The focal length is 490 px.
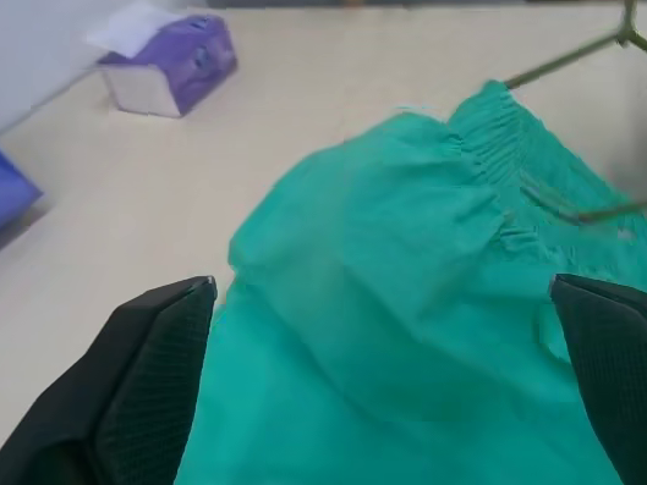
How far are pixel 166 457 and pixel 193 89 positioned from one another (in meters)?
0.52

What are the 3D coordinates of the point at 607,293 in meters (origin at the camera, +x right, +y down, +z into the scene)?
(0.050, 0.009, 0.082)

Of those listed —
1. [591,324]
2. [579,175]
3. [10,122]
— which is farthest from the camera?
[10,122]

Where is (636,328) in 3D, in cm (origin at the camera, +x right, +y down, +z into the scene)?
(4.9, 1.3, 7.2)

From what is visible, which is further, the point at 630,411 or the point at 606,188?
the point at 606,188

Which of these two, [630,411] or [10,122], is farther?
[10,122]

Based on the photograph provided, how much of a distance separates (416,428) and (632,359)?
0.447 ft

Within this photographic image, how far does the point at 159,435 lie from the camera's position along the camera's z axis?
0.07 meters

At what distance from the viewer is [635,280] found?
0.25m

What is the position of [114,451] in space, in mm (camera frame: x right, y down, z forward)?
(-26, 27, 62)

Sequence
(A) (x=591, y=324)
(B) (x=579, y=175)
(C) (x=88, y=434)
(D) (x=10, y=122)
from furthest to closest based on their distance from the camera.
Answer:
(D) (x=10, y=122) → (B) (x=579, y=175) → (A) (x=591, y=324) → (C) (x=88, y=434)

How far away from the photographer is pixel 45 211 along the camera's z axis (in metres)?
0.43

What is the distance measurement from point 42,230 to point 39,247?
2.2 centimetres

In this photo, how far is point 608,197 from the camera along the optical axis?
0.29 metres

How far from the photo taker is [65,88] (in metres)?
0.62

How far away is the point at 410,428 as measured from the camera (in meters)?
0.20

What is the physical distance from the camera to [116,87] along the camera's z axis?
549mm

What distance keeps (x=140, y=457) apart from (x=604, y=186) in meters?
0.31

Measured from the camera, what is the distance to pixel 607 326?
3.18 inches

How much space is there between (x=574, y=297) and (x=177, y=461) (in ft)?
0.26

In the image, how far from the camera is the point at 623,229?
0.903ft

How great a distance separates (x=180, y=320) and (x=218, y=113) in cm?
45.7
